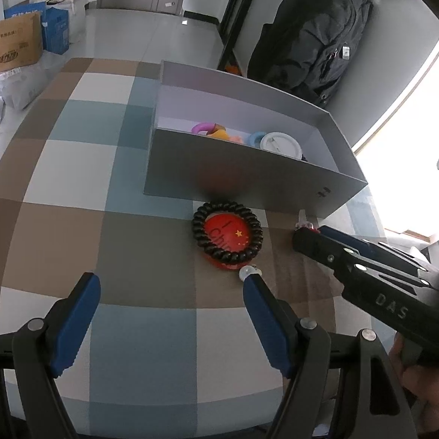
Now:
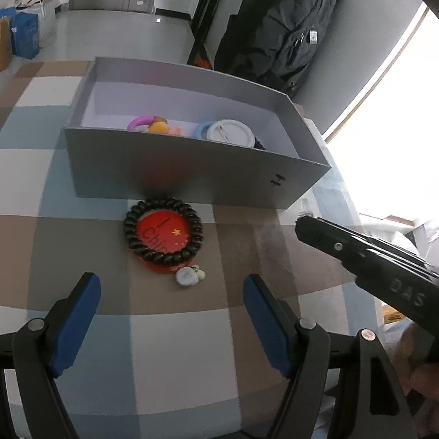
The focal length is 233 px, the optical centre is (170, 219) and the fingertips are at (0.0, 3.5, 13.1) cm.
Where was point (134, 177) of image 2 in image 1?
[199, 180]
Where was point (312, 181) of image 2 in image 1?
[350, 195]
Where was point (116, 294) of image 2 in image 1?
[182, 289]
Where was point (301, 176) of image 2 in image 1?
[341, 189]
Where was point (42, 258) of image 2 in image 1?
[110, 252]
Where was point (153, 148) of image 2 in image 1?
[220, 153]
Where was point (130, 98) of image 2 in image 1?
[191, 104]
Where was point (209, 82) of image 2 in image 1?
[261, 94]
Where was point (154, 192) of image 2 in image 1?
[216, 195]
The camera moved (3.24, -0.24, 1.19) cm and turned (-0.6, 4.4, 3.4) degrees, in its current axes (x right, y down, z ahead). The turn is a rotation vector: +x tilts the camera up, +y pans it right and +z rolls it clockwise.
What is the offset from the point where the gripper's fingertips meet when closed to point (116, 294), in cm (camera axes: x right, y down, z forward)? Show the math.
Match in image 1: (182, 289)
Lens distortion: too large to triangulate
Depth ≈ 13.0 cm
Right of the camera ≈ -3.2 cm
Down from the camera ≈ 4.5 cm
Offset = (right, down, depth) − fingertips = (-3.2, 4.5, 13.0) − (0.0, 3.5, 13.1) = (-3.2, 1.0, -0.1) cm
Would the fingertips close on that exact spot? maybe
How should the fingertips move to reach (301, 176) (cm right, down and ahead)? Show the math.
Match in image 1: (341, 189)
Lens distortion: too large to triangulate
Depth ≈ 14.9 cm
Right of the camera ≈ 9.6 cm
Down from the camera ≈ -3.1 cm
Offset = (right, down, depth) − fingertips = (9.6, -3.1, 14.9) − (0.0, 3.5, 13.1) = (9.6, -6.6, 1.8) cm
Would the fingertips close on that exact spot? no
